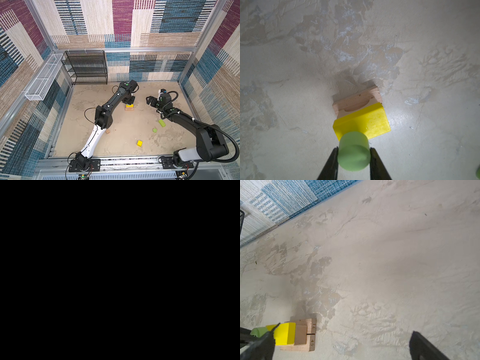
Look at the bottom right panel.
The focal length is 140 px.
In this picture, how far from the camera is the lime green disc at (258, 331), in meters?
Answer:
Estimated at 0.200 meters.
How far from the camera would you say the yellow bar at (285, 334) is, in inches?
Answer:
I'd say 8.3 inches.
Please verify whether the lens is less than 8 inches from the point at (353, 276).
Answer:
nope
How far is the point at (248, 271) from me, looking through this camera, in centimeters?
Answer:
43.1 centimeters from the camera.
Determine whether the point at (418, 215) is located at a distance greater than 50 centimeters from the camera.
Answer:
nope
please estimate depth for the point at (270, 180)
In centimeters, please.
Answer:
Approximately 34.8 centimeters.
